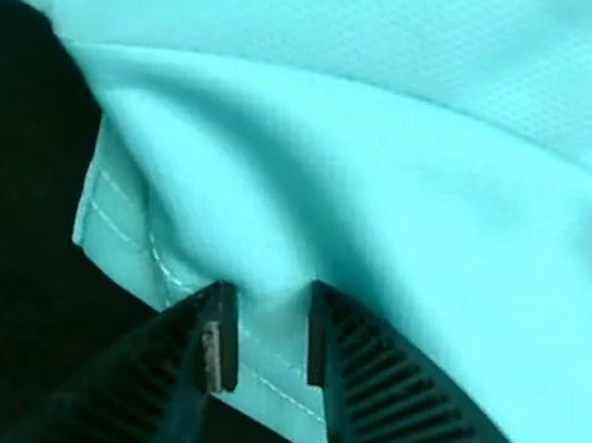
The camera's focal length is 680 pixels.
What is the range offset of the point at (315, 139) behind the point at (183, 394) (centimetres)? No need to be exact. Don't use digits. two centimetres
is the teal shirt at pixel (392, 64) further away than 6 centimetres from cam yes
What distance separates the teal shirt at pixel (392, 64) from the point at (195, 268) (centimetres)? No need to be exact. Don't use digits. five centimetres
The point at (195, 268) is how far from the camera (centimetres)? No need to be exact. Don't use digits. thirteen centimetres
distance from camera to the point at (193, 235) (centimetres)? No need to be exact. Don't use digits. thirteen centimetres
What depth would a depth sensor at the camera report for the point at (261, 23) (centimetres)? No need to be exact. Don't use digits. twelve centimetres
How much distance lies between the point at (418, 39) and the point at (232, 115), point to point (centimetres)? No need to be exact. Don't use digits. four centimetres
